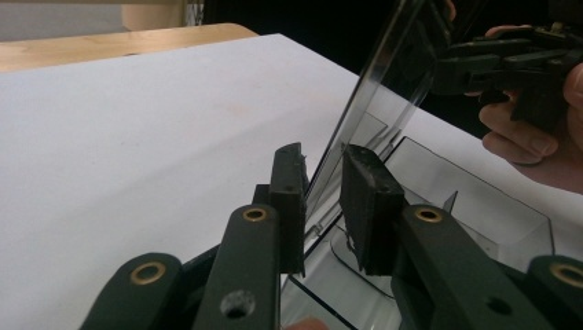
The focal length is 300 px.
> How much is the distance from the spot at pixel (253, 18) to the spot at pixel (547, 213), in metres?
~0.964 m
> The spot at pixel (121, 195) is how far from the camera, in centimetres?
Around 19.0 cm.
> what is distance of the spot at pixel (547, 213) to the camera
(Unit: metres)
0.315 m from the camera.
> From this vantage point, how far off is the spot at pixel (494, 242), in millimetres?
That's 252 mm.
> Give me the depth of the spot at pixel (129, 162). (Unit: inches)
The camera is 8.4 in from the spot at pixel (129, 162).
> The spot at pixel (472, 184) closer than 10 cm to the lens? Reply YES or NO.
NO.
